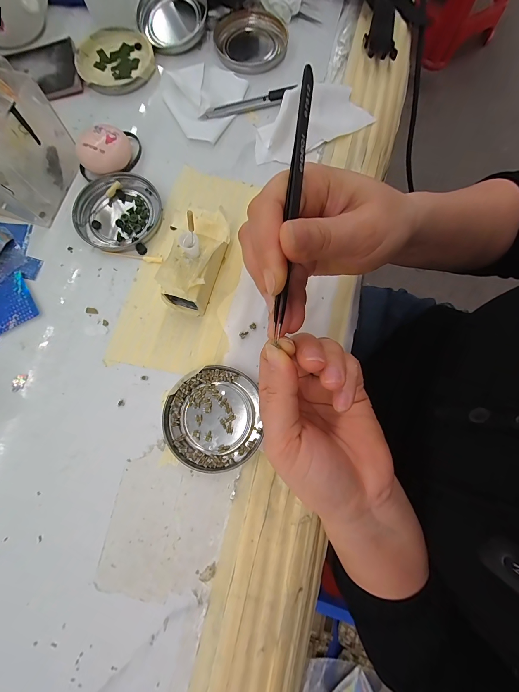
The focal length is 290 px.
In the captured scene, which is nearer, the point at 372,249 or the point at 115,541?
the point at 372,249

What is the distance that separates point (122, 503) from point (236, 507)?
0.088 metres

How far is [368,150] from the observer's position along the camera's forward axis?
0.280m

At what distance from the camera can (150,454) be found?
0.228 m

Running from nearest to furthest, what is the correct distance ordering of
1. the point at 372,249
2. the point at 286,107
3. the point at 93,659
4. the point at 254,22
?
the point at 372,249 < the point at 93,659 < the point at 286,107 < the point at 254,22

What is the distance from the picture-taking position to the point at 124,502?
0.220 m

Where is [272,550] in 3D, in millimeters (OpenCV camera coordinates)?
(9, 147, 207)

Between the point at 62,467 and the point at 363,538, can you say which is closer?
the point at 363,538

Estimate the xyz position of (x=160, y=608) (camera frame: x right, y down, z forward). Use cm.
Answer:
(-7.1, 18.9, 20.6)

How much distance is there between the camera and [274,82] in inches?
11.89

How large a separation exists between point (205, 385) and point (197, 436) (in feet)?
0.135

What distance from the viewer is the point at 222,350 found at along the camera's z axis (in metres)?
0.244

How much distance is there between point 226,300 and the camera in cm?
25.0

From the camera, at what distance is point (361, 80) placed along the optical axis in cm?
29.8

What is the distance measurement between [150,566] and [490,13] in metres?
2.242

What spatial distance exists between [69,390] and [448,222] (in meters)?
0.332

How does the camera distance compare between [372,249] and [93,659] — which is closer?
[372,249]

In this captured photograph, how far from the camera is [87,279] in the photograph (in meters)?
0.259

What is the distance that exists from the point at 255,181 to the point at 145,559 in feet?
1.102

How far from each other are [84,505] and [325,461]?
19.3 centimetres

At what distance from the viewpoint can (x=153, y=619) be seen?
8.09 inches

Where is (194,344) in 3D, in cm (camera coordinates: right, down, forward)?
(-5.6, -0.2, 24.6)

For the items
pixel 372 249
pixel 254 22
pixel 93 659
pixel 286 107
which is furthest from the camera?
pixel 254 22
